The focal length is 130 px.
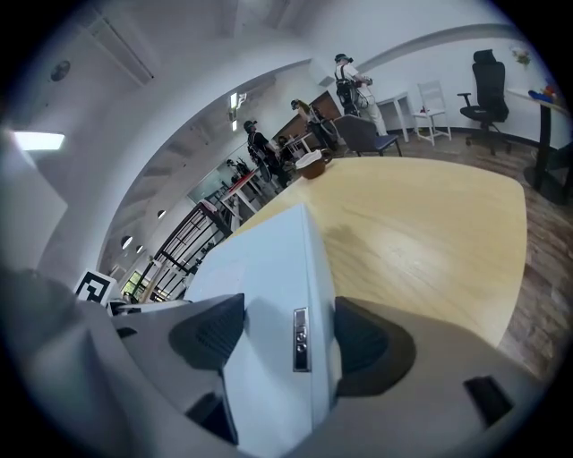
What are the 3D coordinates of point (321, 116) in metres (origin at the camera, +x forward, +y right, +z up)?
(2.682, 0.809, 2.786)

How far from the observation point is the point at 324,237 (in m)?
0.257

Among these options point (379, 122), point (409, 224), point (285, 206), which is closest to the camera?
point (409, 224)

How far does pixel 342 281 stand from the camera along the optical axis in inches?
7.00

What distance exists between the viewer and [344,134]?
3.949 feet

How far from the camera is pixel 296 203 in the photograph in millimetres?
425

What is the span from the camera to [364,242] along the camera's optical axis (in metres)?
0.195

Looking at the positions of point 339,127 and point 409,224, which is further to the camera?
point 339,127

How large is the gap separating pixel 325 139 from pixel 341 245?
3.879 m

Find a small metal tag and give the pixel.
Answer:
(300, 340)

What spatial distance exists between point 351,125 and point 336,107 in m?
2.911

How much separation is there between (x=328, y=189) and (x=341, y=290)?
0.285 metres

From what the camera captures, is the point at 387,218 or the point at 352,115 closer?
the point at 387,218

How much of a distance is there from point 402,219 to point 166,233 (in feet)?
28.857

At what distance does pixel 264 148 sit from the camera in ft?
8.237

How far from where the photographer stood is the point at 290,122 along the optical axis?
4.557 meters

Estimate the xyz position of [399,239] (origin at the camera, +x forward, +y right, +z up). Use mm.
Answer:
(161, 159, -13)

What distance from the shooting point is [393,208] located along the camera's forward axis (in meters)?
0.198
